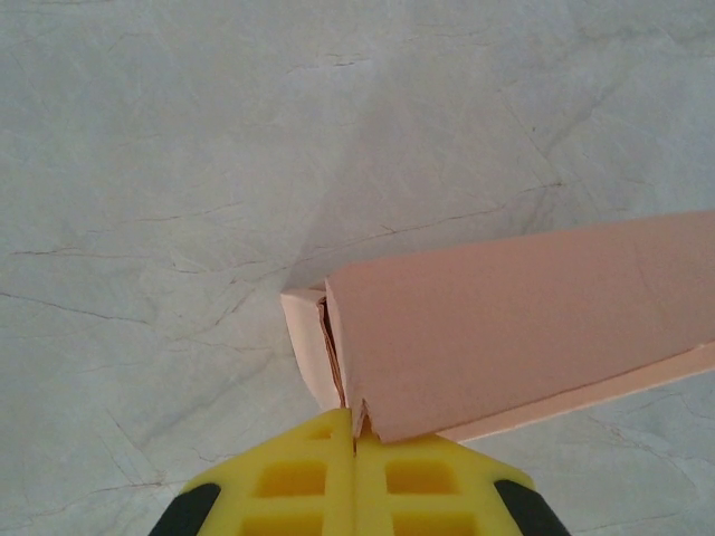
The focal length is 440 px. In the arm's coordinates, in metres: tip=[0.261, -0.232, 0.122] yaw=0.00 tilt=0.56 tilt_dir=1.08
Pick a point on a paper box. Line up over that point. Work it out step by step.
Paper box: pixel (524, 324)
Where the gripper would land: (284, 357)
Offset right in the image: about 0.030 m
Offset up in the image: about 0.024 m
Image right, in the arm's axes = (cos(yaw), sin(yaw)) = (cos(0.00), sin(0.00)) = (1.000, 0.000)
Image up, in the arm's axes = (-sin(yaw), cos(yaw)) = (0.000, 1.000)
Move = offset right * image right + offset up * image up = 0.030 * (1.000, 0.000) + 0.024 * (0.000, 1.000) = (0.030, 0.024) m
Target = tip + move = (0.261, -0.232) + (0.030, 0.024) = (0.291, -0.208) m
Length of the move = sqrt(0.030^2 + 0.024^2) = 0.038 m
Already lined up (within 0.02 m)? 0.038 >= 0.02, so no
